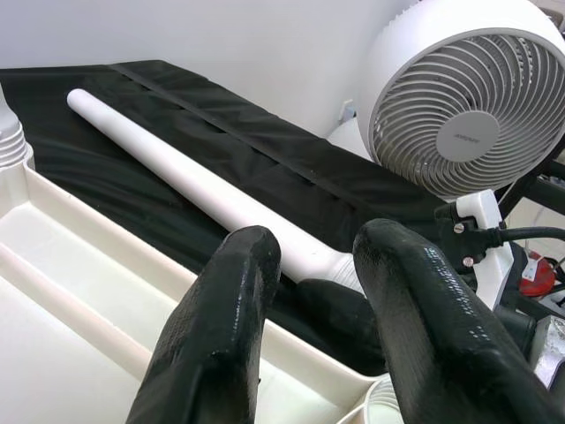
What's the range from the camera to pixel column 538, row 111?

Approximately 42 centimeters.

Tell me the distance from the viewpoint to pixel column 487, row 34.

Approximately 39 centimeters.

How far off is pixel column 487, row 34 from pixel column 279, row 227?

Approximately 32 centimeters.

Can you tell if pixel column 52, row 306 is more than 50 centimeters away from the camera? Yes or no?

No.

